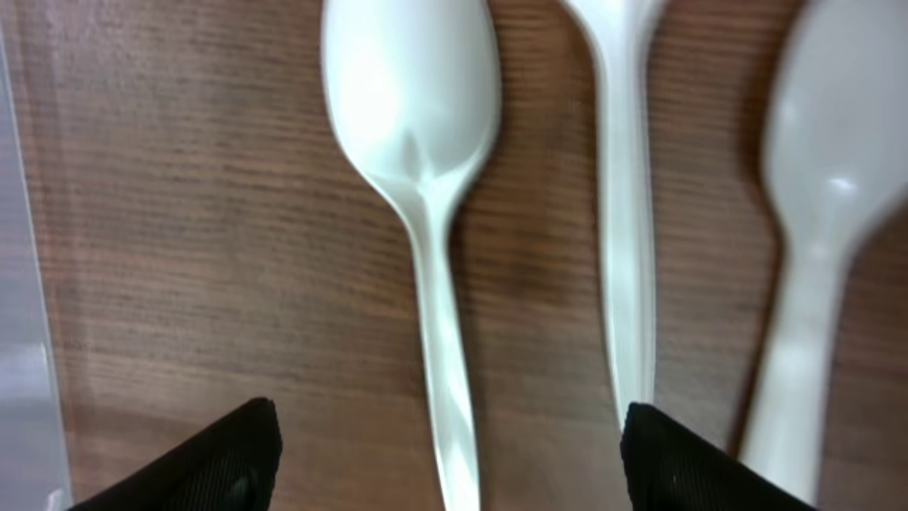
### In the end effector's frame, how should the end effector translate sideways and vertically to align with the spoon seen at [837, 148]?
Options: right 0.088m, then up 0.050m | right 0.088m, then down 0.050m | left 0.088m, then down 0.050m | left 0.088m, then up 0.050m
right 0.088m, then up 0.050m

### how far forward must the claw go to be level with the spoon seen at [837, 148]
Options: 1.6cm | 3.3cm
3.3cm

